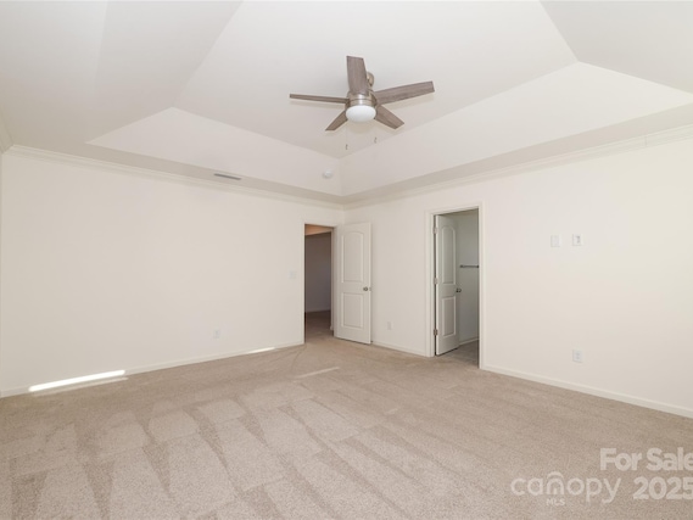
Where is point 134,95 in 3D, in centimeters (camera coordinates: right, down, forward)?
(-176, -136, 258)

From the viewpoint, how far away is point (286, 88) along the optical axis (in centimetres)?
299

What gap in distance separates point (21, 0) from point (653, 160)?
463 centimetres

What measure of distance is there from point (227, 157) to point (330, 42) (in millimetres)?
2070

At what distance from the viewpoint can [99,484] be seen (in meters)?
1.82

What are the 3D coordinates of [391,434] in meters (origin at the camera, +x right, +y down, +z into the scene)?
(0.34, 1.32, 2.44)

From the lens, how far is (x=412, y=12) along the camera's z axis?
2.14 metres

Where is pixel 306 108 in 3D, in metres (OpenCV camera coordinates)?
(-0.43, -1.60, 3.37)

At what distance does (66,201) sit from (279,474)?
360 cm

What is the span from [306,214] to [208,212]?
168cm

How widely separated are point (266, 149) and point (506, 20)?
2876 millimetres

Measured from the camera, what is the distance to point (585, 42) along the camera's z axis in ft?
7.57

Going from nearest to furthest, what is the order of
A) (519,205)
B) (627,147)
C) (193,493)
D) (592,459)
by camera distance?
(193,493) → (592,459) → (627,147) → (519,205)

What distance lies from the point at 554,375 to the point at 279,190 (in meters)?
4.29

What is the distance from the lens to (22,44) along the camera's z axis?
1691mm

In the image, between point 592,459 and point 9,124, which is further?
point 9,124

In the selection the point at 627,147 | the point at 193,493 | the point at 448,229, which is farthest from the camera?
the point at 448,229

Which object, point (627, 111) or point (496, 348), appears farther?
point (496, 348)

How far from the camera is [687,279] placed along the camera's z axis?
2885 millimetres

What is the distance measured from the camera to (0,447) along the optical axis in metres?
2.16

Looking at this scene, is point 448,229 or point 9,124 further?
point 448,229

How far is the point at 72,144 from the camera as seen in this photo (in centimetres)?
307

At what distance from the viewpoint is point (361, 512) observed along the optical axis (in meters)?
1.65
